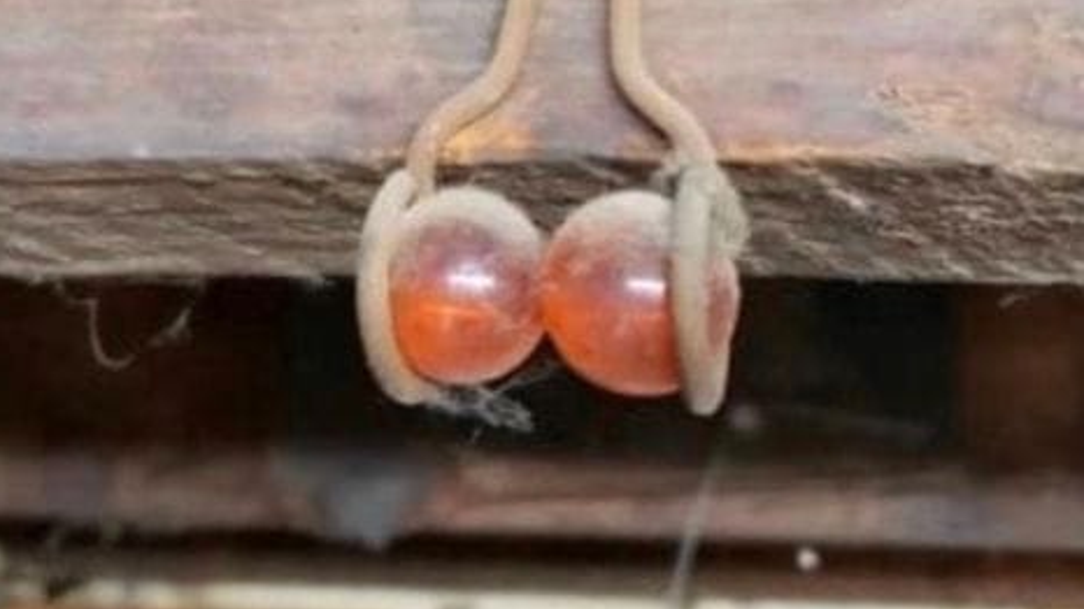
Operator: What is the distance between the camera and the red-orange glass bead at (466,287)? Tell me briefly.
Robot: Estimated at 35.4 cm.
Operator: Now find how far the spot at pixel (699,277) is from the red-orange glass bead at (466,287). Tell me briefly.
Robot: I'd say 2.2 cm.
Operator: How far are the spot at pixel (1057,119) and the spot at pixel (466,24) from each other? Tell me briefly.
Robot: About 5.9 cm apart.
